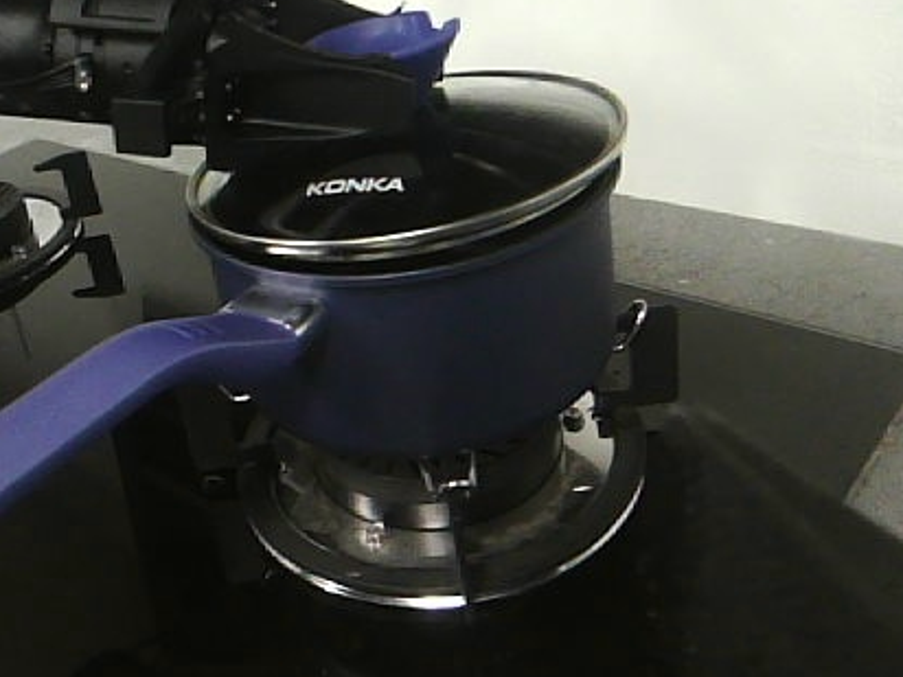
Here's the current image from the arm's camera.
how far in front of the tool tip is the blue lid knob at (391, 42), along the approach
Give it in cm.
29.8cm
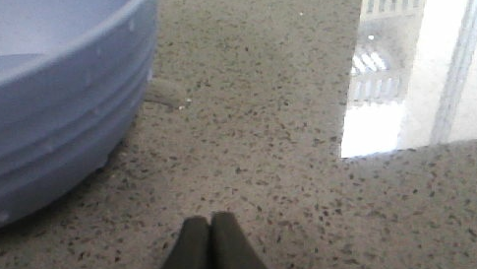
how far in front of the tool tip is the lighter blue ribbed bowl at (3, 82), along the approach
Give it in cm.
0.6cm
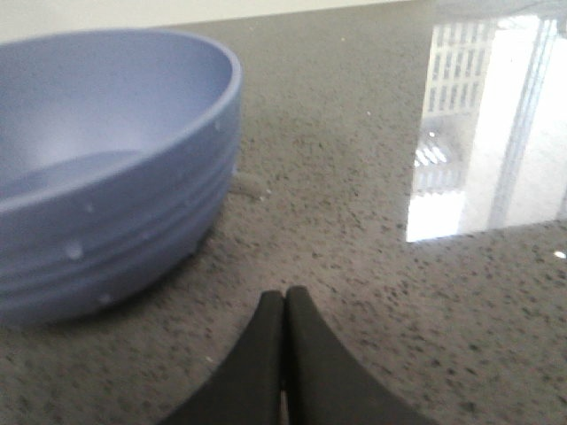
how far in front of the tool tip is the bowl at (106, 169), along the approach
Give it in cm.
1.0cm
